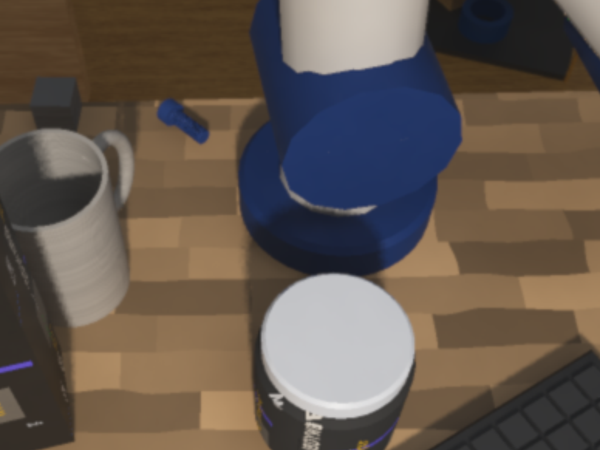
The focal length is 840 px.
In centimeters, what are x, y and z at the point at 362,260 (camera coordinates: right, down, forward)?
(3.9, 2.3, 53.5)

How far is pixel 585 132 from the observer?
2.098 ft

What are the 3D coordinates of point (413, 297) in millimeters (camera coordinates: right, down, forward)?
(73, 47, 549)

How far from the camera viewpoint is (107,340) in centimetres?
51.8

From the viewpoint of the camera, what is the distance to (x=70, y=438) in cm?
47.2

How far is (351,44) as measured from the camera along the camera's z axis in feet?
1.383

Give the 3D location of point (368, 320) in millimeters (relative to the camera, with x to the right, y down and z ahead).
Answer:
(34, 49, 429)

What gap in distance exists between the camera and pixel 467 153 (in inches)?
24.50

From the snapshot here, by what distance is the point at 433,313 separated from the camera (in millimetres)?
543

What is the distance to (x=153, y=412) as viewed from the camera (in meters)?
0.492

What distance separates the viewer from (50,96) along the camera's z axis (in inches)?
23.56

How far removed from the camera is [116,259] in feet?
1.654
